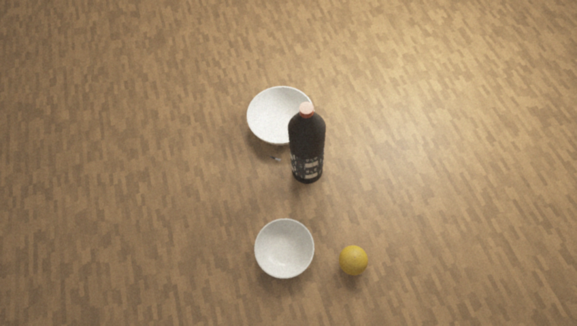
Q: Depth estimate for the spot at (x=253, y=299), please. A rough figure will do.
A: Around 90 centimetres.
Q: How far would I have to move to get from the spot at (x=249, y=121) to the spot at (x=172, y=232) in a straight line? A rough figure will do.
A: They're about 37 centimetres apart.
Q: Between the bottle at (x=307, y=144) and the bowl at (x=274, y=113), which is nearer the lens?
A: The nearer one is the bottle.
